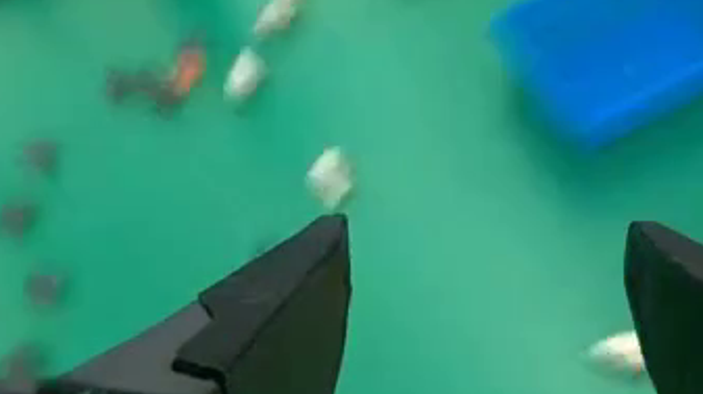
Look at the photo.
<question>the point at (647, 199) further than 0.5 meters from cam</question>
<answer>no</answer>
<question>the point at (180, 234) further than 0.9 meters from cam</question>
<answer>no</answer>
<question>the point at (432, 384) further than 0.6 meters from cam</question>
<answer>no</answer>
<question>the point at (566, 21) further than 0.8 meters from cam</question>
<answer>no</answer>
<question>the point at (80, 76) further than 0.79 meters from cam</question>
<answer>no</answer>
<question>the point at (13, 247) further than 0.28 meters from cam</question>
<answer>yes</answer>
